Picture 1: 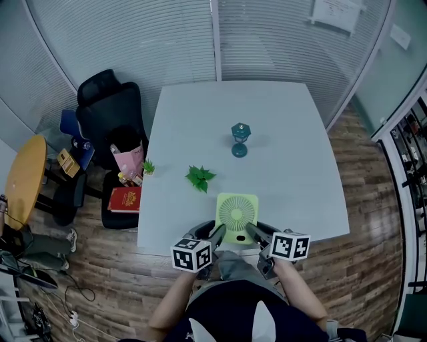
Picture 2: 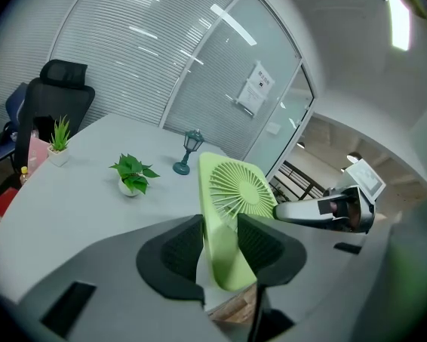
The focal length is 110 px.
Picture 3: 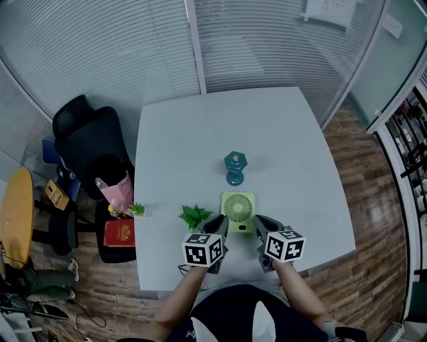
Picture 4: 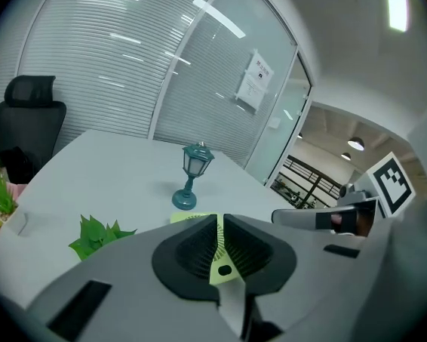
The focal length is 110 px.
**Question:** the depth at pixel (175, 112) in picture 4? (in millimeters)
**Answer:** The camera sees pixel (175, 112) in picture 4 at a depth of 693 millimetres.

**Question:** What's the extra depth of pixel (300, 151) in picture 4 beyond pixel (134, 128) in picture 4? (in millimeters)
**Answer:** How much farther pixel (300, 151) in picture 4 is than pixel (134, 128) in picture 4 from the camera: 4146 millimetres.

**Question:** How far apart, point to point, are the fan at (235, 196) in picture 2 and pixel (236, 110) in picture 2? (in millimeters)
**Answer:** The distance of the fan at (235, 196) in picture 2 from pixel (236, 110) in picture 2 is about 1133 millimetres.

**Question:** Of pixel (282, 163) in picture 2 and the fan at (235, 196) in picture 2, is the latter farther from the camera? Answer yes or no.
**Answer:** No.

